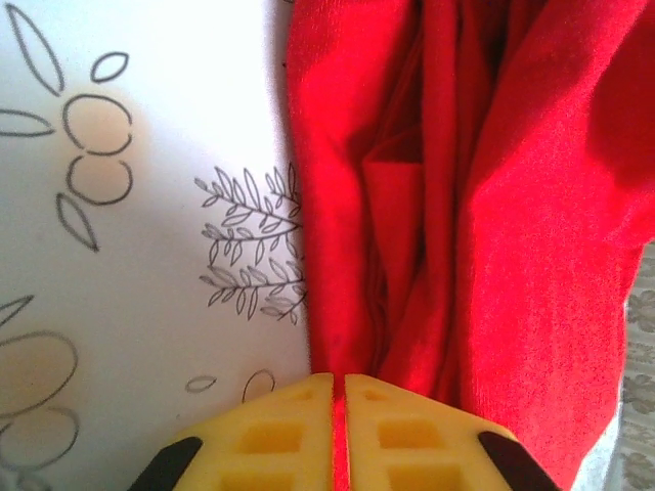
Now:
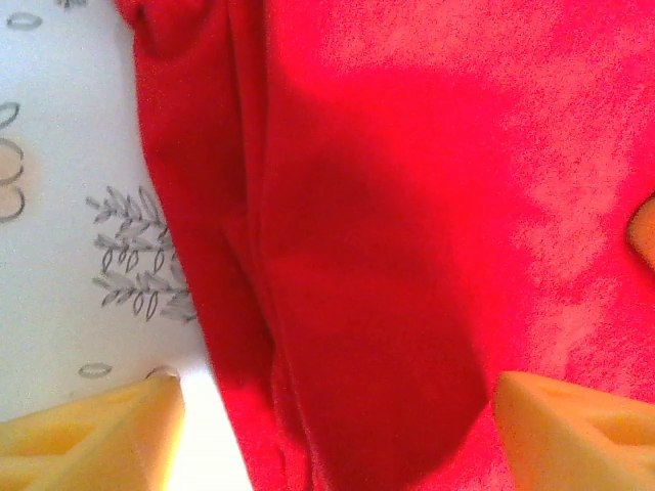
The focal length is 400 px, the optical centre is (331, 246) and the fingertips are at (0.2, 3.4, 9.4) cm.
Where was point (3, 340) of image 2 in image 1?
[104, 352]
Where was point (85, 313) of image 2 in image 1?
[192, 316]
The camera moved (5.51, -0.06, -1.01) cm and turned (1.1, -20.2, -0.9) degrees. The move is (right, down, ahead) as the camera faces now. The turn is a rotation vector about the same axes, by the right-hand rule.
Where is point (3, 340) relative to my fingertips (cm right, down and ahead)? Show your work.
Match in image 1: (104, 352)
Lens distortion: small
Without the rotation = (104, 352) rotated by (-1.1, 20.2, 0.9) degrees = (263, 345)
Parallax in x = 263 − 3 = 260 px
Pixels from centre = 263 − 331 = -68 px
Depth = (focal length × move right − pixels from centre × move ahead) / parallax = (400 × 5.51 − (-68) × (-1.01)) / 260 = (2204 − 68.68) / 260 = 2135.32 / 260 = 8.2 cm
Right of the camera = (x − centre x) × depth / focal length = (3 − 331) × 8.2 / 400 = -6.7 cm
Down from the camera = (y − centre y) × depth / focal length = (340 − 246) × 8.2 / 400 = 1.9 cm
Offset = (right, down, depth) − fingertips = (-6.7, 1.9, 8.2) − (0.2, 3.4, 9.4) = (-6.9, -1.5, -1.2) cm
Would closing now pinch that exact spot? no
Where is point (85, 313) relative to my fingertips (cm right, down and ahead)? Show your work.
Match in image 1: (192, 316)
Lens distortion: small
Without the rotation = (192, 316) rotated by (-1.1, 20.2, 0.9) degrees = (337, 319)
Parallax in x = 337 − 85 = 252 px
Pixels from centre = 337 − 331 = 6 px
Depth = (focal length × move right − pixels from centre × move ahead) / parallax = (400 × 5.51 − 6 × (-1.01)) / 252 = (2204 − (-6.06)) / 252 = 2210.06 / 252 = 8.8 cm
Right of the camera = (x − centre x) × depth / focal length = (85 − 331) × 8.8 / 400 = -5.4 cm
Down from the camera = (y − centre y) × depth / focal length = (313 − 246) × 8.8 / 400 = 1.5 cm
Offset = (right, down, depth) − fingertips = (-5.4, 1.5, 8.8) − (0.2, 3.4, 9.4) = (-5.6, -1.9, -0.6) cm
Would closing now pinch that exact spot? no
